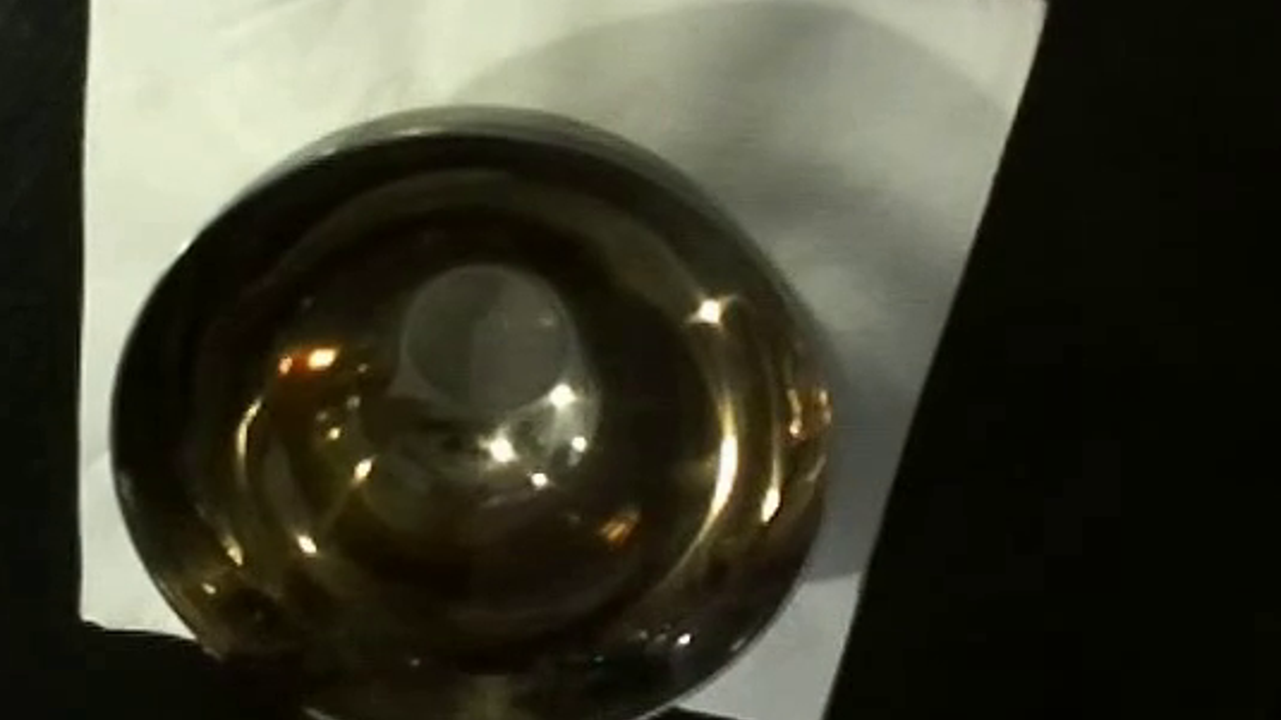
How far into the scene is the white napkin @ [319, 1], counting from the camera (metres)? About 0.313 m.
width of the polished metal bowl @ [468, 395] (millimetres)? About 116 mm.
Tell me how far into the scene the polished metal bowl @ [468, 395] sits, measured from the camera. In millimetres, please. About 333 mm.
